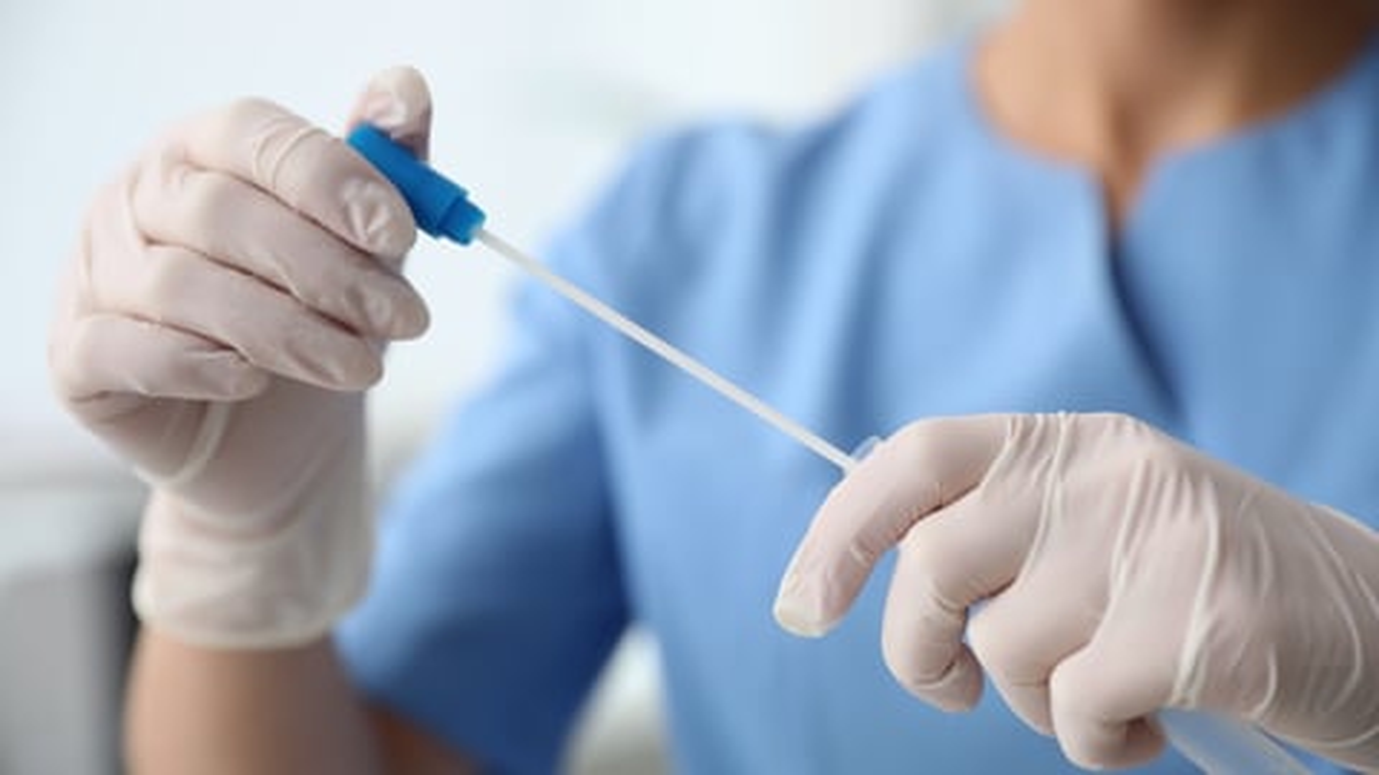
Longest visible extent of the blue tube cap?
0.047 m

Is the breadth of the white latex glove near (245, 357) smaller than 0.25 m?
Yes

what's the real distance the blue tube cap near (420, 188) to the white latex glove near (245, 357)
0.075 m

